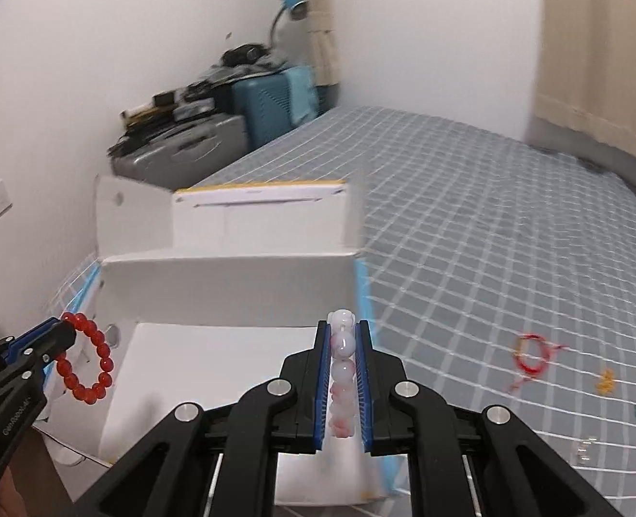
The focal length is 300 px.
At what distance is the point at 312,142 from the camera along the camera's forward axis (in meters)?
0.962

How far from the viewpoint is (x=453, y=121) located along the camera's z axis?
0.992 metres

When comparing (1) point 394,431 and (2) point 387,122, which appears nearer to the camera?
(1) point 394,431

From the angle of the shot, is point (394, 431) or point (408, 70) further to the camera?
point (408, 70)

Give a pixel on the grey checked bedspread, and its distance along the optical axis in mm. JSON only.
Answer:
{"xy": [483, 243], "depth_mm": 525}

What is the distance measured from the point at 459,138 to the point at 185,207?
0.904 meters

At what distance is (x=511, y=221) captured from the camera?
578mm

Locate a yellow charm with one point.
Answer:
[606, 381]

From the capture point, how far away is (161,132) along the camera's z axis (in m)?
0.797

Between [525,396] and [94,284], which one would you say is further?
[94,284]

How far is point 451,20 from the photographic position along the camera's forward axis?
0.757 metres

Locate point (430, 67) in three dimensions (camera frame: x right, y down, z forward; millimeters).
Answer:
(421, -753, 928)

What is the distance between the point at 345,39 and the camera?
103.2cm

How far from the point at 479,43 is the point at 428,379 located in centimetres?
113.2

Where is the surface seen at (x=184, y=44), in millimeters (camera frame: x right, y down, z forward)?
(-518, -781, 808)

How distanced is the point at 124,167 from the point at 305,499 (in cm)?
88.2

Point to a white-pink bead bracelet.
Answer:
(343, 373)

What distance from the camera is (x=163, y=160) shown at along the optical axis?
74.4cm

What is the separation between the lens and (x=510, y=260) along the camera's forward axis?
1.559 ft

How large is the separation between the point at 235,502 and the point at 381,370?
5.9cm

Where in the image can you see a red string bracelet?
(531, 354)
